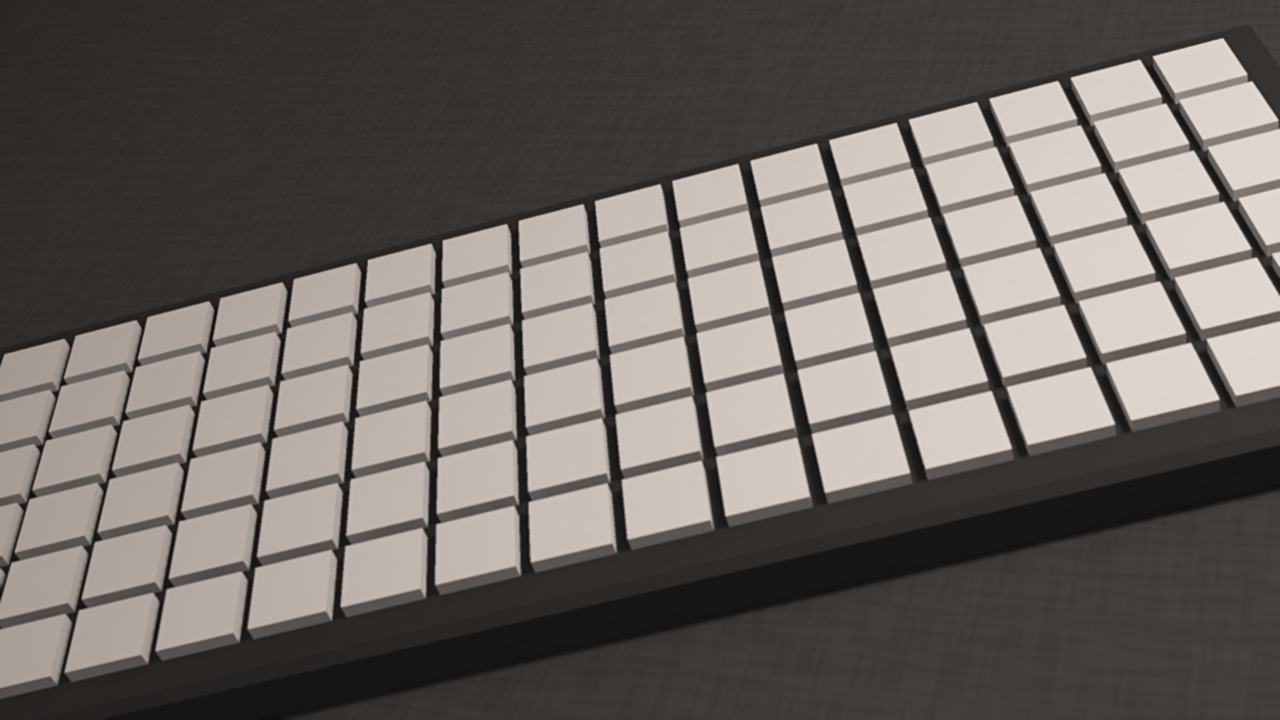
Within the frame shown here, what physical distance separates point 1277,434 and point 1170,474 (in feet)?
0.07

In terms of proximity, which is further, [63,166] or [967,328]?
[63,166]

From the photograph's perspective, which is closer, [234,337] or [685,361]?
[685,361]

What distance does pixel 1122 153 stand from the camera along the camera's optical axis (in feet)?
1.20

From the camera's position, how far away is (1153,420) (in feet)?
1.01

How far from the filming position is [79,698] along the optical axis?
32.8 centimetres

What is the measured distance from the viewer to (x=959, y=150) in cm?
38.2

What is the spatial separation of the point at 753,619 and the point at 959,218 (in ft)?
0.34

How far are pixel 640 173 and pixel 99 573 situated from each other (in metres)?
0.17

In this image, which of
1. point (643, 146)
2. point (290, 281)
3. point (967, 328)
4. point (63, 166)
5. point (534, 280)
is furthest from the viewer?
point (63, 166)

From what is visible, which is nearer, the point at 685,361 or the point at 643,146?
the point at 685,361

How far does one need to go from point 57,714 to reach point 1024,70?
0.892 ft

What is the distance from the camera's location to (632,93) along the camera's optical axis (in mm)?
466

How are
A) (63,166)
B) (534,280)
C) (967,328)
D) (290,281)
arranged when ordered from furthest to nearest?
(63,166) → (290,281) → (534,280) → (967,328)

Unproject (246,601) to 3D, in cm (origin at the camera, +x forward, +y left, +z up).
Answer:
(33.6, 7.8, -4.8)

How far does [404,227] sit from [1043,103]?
0.17 meters

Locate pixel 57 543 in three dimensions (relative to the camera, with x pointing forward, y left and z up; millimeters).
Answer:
(360, 124, -39)

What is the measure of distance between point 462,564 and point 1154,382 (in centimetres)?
13.4

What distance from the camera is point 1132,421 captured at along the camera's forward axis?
0.31m

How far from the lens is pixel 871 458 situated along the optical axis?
1.041ft

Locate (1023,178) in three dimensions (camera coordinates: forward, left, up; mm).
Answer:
(369, -84, 40)

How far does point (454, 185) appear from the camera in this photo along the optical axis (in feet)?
1.49

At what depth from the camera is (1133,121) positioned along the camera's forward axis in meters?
0.37
